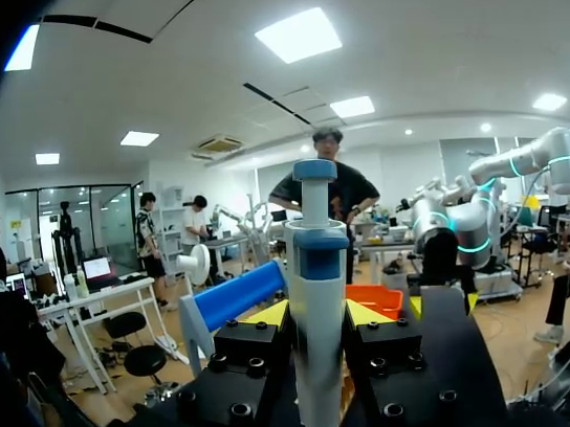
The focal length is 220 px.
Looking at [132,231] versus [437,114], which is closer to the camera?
[437,114]

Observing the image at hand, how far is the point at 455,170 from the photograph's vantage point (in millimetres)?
4022

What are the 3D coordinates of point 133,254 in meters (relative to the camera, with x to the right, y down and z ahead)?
(-4.027, 1.028, 4.797)

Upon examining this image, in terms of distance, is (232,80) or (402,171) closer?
(232,80)

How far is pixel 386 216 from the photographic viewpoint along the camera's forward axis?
4021mm

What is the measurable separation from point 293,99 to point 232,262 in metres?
3.665

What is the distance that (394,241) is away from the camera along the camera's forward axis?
6.039 ft

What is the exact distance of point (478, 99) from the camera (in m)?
2.160

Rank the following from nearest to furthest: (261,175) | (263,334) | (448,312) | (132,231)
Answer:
1. (263,334)
2. (448,312)
3. (132,231)
4. (261,175)

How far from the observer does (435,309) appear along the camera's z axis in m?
0.586

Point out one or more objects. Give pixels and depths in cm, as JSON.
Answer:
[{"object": "pipette", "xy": [318, 292], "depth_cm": 7.9}]

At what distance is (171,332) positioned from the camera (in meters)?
2.005

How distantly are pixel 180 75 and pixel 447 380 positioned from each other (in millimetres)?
2768

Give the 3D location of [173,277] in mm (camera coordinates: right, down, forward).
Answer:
(-2344, 1291, 4063)

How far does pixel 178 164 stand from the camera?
189.06 inches

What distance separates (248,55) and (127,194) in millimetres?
5015

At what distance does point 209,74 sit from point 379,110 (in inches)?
105.95

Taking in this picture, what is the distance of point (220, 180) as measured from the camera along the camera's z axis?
584.9cm
